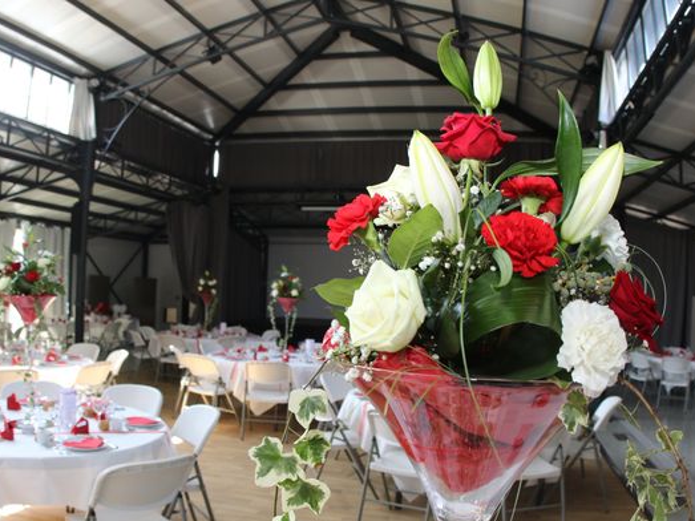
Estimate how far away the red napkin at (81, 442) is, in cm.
342.8
